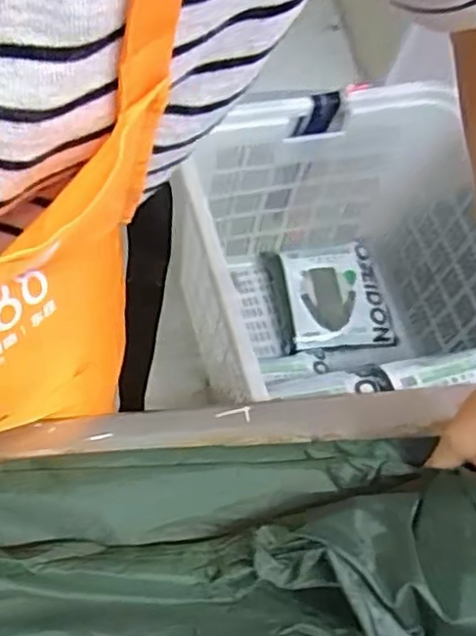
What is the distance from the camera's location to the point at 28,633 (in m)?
0.321

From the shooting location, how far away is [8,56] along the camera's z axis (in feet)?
0.678

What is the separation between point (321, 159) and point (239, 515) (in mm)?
1118

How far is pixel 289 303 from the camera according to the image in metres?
1.494

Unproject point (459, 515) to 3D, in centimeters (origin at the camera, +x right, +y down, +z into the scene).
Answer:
(12.4, 11.7, 39.8)

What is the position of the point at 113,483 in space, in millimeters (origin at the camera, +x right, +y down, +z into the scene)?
(-80, 108, 412)

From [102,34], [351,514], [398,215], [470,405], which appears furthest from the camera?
[398,215]

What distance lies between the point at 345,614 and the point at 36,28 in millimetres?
337

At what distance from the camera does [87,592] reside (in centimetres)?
34.7

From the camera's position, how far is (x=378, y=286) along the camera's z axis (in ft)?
5.079

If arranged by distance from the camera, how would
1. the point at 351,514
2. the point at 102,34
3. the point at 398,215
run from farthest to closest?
the point at 398,215 → the point at 351,514 → the point at 102,34

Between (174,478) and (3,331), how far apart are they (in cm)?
15.0

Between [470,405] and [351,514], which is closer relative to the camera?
[351,514]

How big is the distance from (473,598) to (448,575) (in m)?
0.017

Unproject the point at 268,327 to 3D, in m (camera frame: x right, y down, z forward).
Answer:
(0.055, 0.035, 1.508)

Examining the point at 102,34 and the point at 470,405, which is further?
the point at 470,405

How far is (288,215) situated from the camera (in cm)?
152.3

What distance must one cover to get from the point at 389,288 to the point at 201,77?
133.2 centimetres

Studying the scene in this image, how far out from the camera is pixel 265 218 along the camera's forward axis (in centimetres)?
153.1

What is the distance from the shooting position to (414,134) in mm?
1429

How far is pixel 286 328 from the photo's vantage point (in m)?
1.475

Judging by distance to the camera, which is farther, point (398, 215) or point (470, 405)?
point (398, 215)

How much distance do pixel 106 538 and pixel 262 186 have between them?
1.150 metres
